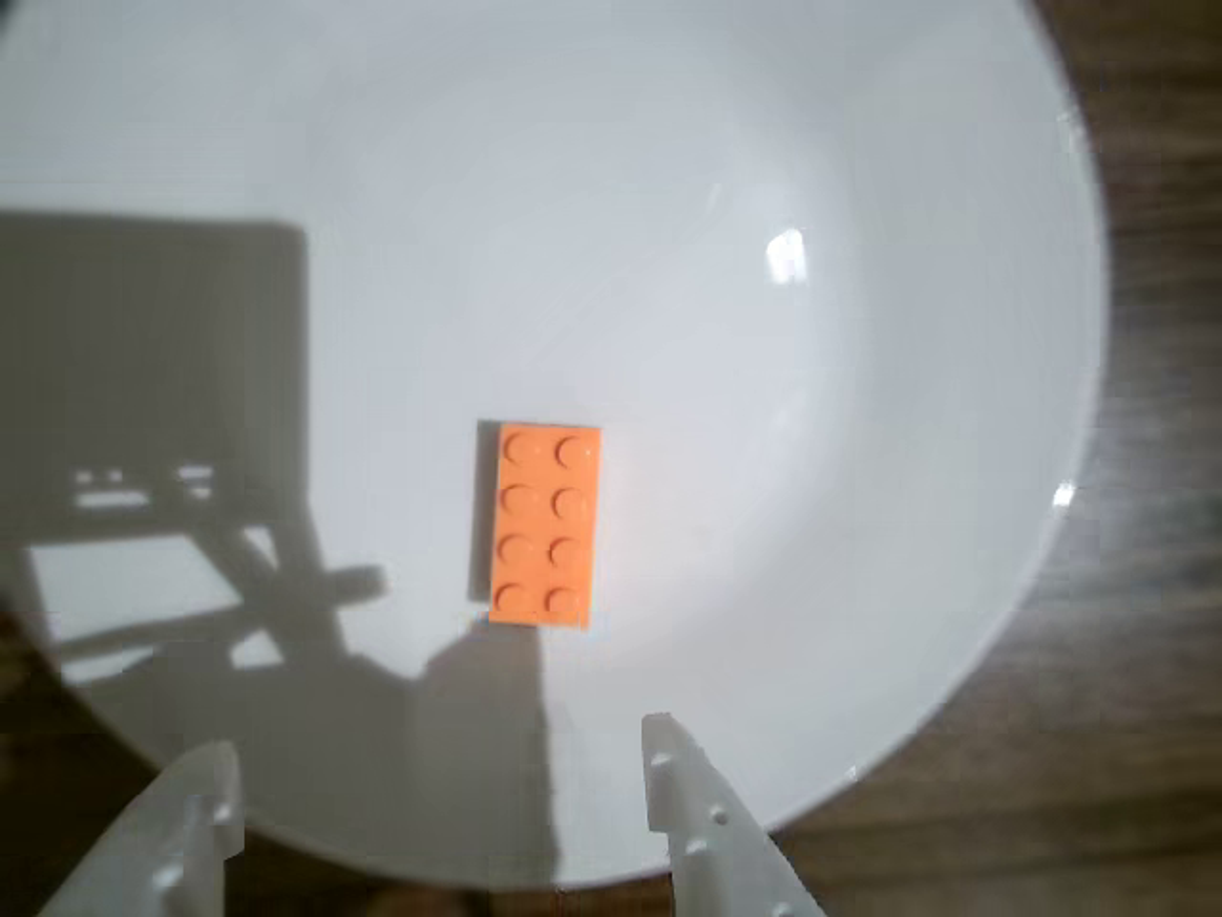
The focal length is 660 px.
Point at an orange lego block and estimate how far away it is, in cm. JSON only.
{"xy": [547, 522], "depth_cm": 12.2}
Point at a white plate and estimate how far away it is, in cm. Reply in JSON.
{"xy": [839, 362], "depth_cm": 12.6}
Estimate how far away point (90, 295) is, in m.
0.119
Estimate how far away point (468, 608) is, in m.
0.126
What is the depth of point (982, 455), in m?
0.115
